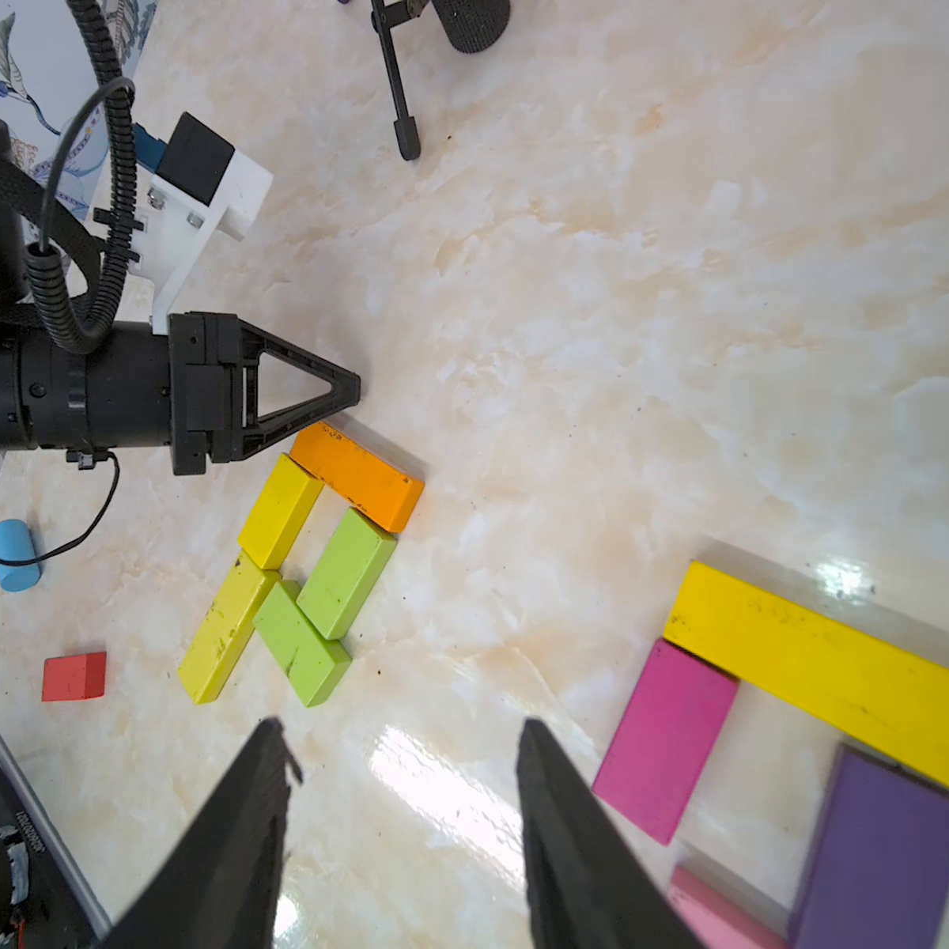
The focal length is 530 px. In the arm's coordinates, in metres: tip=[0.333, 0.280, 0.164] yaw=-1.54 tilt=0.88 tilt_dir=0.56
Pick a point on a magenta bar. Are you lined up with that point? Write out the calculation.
Magenta bar: at (665, 740)
Going straight down, the gripper lands at: (606, 678)
Error right in the image ~ 0.022 m
Error up in the image ~ -0.017 m
Image right, in the arm's axes = (cos(yaw), sin(yaw)) = (cos(-1.54), sin(-1.54)) = (0.031, -1.000)
Image up, in the arm's axes = (-sin(yaw), cos(yaw)) = (1.000, 0.031)
Move = error right * image right + error up * image up = 0.022 * (0.031, -1.000) + (-0.017) * (1.000, 0.031) = (-0.016, -0.023) m
Target = tip + move = (0.333, 0.280) + (-0.016, -0.023) = (0.317, 0.257) m
Length of the move = sqrt((-0.016)**2 + (-0.023)**2) = 0.028 m
Lined up (within 0.02 m)? 0.028 >= 0.02, so no
